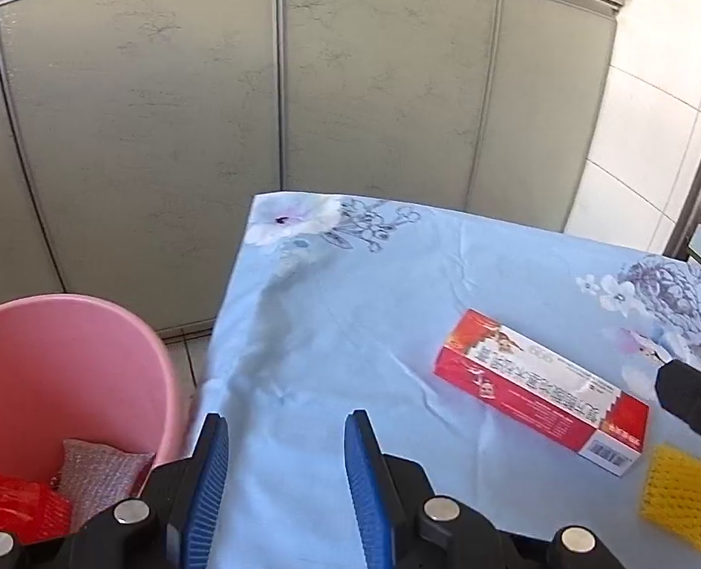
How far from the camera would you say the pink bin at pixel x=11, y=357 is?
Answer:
I'd estimate 27.0 cm.
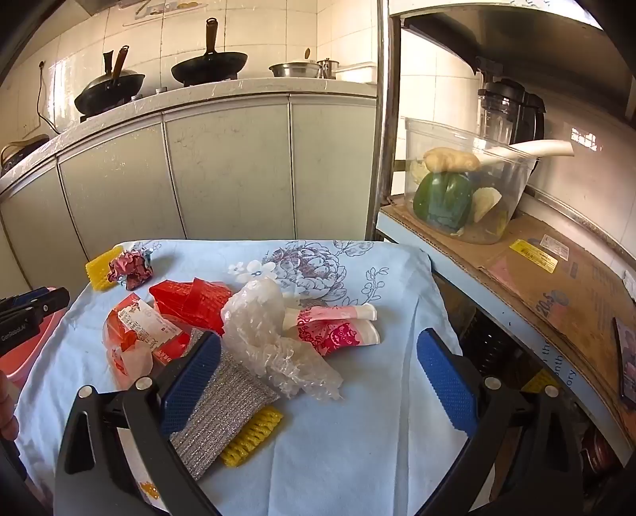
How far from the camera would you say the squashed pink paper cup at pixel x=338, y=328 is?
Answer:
I'd estimate 22.0 cm.
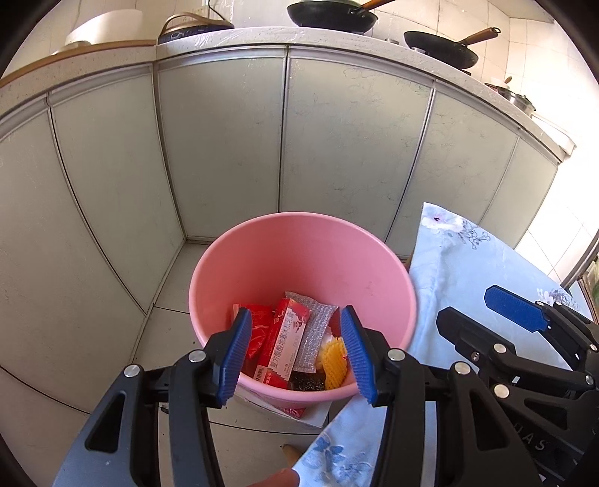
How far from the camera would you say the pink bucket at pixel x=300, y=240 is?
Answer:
I'd estimate 31.0 cm.
